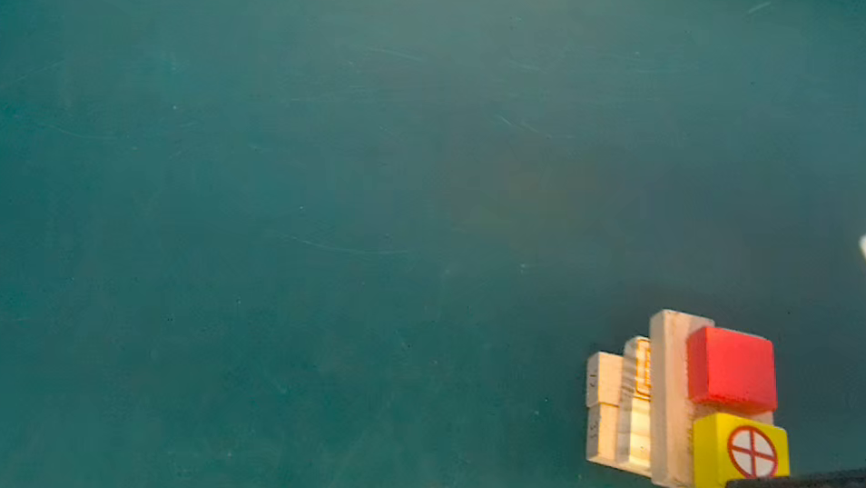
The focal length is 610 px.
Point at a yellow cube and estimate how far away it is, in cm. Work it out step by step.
Pixel: (736, 445)
Edge pixels: (694, 455), (788, 451)
Span in the image = √((788 − 694)² + (455 − 451)²) = 94 px
True span ≈ 3.6 cm
Depth = focal length × true span ÷ span in the image = 610 × 3.6 ÷ 94 = 23.4 cm
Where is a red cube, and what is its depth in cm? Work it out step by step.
Pixel: (730, 362)
Edge pixels: (688, 373), (773, 368)
Span in the image = √((773 − 688)² + (373 − 368)²) = 85 px
True span ≈ 3.6 cm
Depth = focal length × true span ÷ span in the image = 610 × 3.6 ÷ 85 = 25.8 cm
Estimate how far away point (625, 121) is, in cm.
38.3
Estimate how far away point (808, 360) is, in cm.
33.0
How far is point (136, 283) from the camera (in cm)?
31.7
